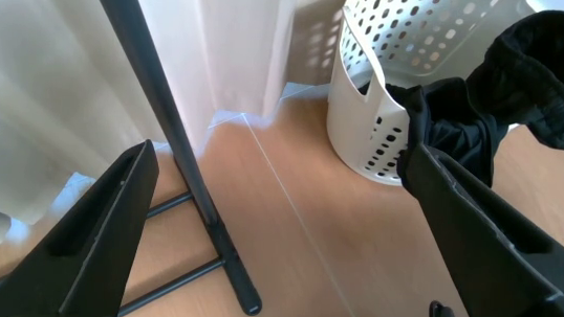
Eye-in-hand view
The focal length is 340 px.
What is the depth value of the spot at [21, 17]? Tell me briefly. Roughly 40.0 centimeters from the viewpoint.
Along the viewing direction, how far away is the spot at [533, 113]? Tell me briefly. About 52.8 centimeters from the camera.
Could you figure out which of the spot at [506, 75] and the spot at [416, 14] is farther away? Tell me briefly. The spot at [416, 14] is deeper.
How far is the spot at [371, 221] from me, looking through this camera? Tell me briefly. About 79.1 centimeters from the camera.
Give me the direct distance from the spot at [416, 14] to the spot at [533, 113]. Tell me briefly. 37.3 centimeters or so.
